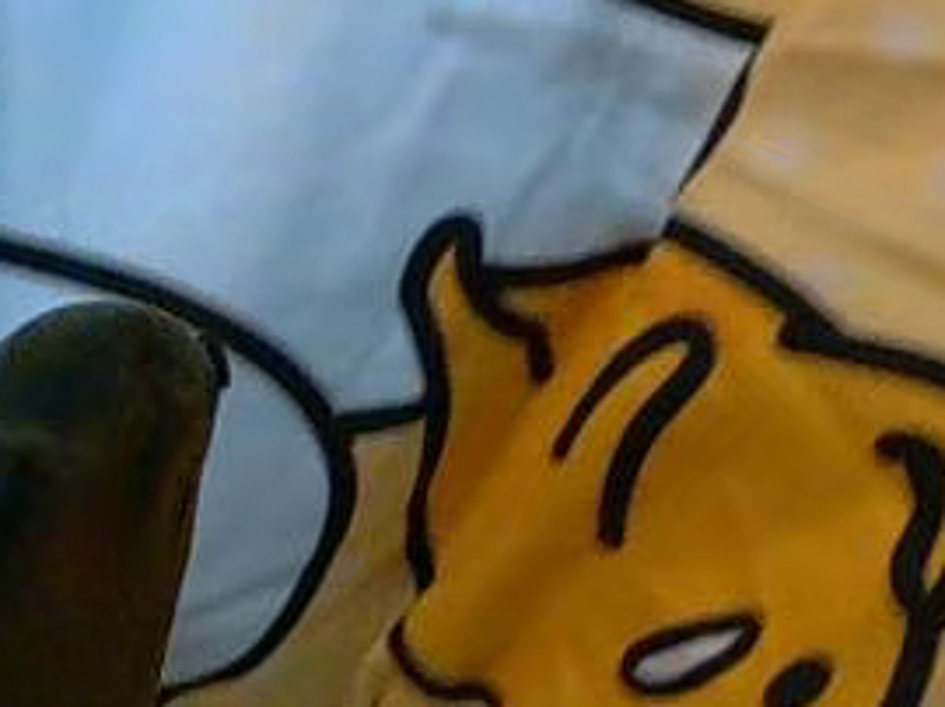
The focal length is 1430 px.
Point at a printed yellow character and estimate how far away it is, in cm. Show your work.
Location: (701, 512)
Edges: (433, 419), (924, 681)
Span in pixels = √((924 - 433)² + (681 - 419)²) = 557 px
True span ≈ 10.0 cm
Distance = focal length · true span / span in pixels = 1430 · 10.0 / 557 = 25.7 cm
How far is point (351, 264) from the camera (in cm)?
25.6
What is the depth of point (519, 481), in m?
0.27
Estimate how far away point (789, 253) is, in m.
0.24
